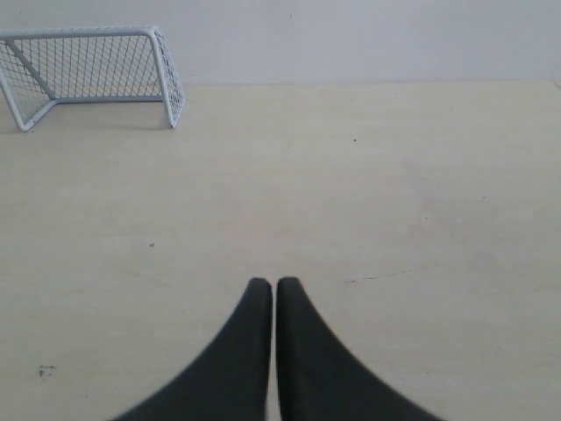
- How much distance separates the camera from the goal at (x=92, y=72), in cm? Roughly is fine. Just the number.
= 66
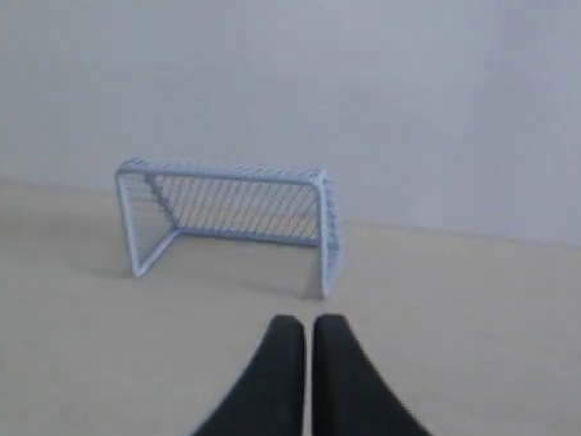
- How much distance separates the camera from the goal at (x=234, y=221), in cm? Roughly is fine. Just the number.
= 76
